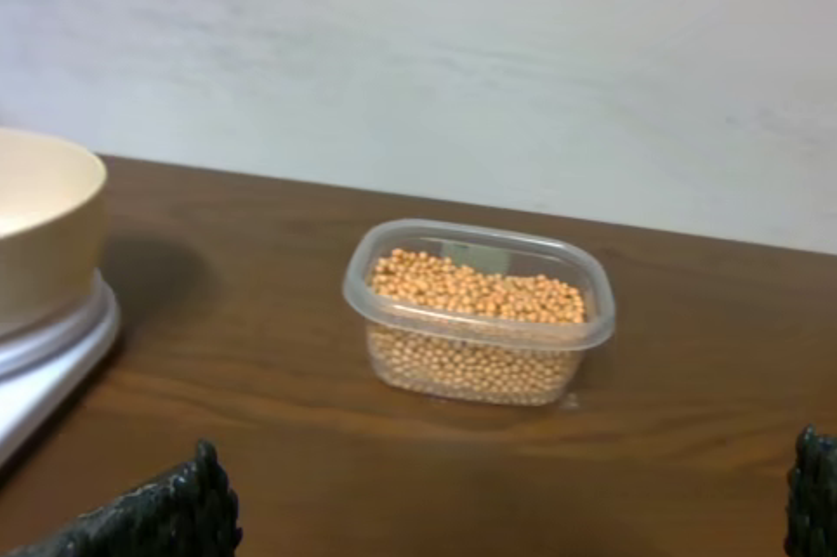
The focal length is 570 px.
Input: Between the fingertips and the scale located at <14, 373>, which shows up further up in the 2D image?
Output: the scale located at <14, 373>
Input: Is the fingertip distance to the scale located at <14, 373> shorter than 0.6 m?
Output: yes
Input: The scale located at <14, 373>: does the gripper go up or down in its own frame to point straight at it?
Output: down
